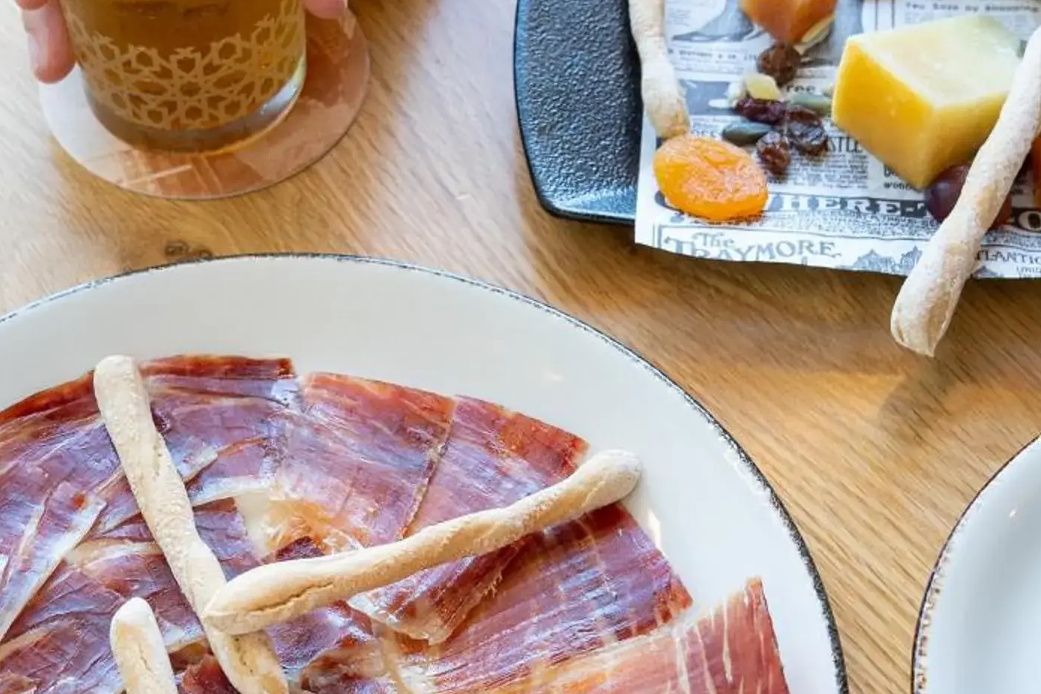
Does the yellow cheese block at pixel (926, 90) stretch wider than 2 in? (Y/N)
N.
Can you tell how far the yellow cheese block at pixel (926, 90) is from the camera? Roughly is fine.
The depth is 29 in.
